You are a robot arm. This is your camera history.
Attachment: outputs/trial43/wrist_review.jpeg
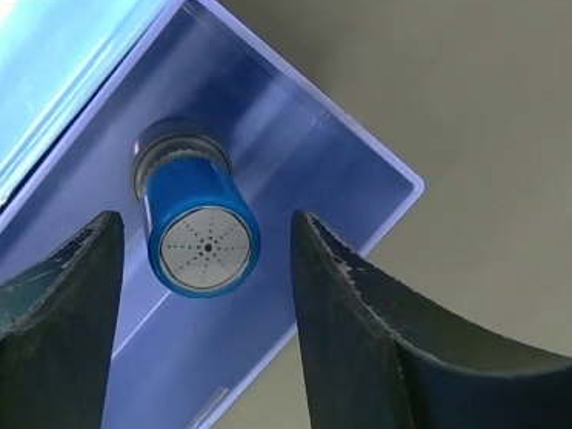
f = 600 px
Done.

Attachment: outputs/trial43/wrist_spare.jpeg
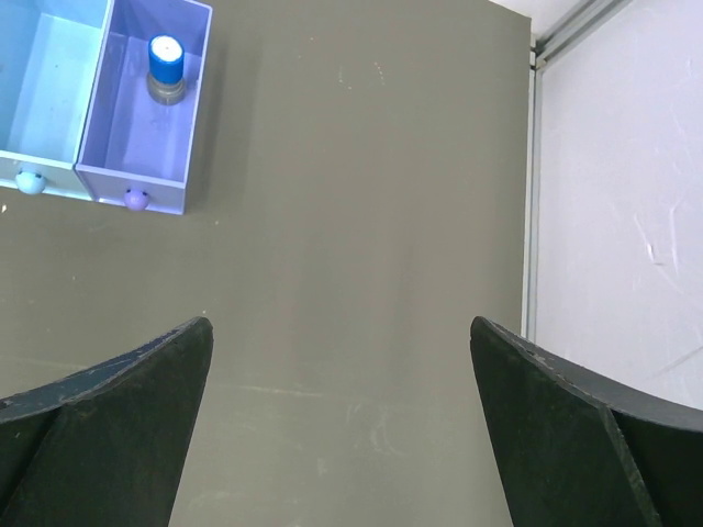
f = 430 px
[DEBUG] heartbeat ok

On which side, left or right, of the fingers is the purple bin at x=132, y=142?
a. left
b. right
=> a. left
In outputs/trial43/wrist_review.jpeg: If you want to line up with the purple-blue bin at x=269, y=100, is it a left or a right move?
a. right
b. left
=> a. right
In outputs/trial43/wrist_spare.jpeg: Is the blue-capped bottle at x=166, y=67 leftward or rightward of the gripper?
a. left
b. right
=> a. left
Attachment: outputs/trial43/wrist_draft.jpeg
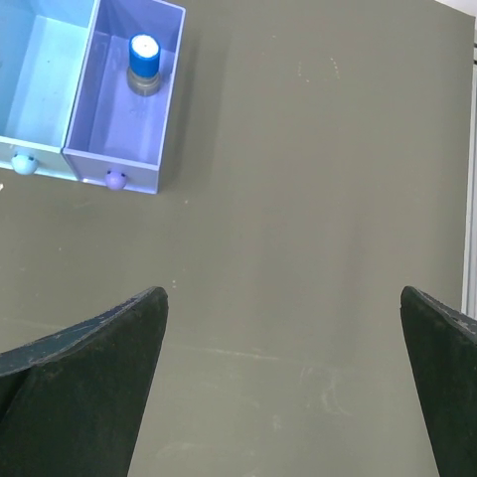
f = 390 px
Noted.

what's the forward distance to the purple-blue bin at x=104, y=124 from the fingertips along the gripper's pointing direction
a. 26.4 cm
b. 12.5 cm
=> a. 26.4 cm
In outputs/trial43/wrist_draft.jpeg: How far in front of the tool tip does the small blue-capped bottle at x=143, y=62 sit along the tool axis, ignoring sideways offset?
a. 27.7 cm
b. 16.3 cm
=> a. 27.7 cm
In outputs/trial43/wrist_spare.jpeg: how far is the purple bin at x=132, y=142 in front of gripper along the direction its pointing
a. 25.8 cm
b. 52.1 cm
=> a. 25.8 cm
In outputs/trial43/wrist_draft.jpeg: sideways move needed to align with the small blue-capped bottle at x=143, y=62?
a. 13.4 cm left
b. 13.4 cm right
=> a. 13.4 cm left
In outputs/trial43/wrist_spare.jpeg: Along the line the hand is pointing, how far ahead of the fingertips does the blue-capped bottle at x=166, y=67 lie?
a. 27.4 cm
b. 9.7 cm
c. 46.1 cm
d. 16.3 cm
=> a. 27.4 cm
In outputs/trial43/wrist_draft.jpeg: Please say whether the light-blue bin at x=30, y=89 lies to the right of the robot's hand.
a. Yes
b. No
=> b. No
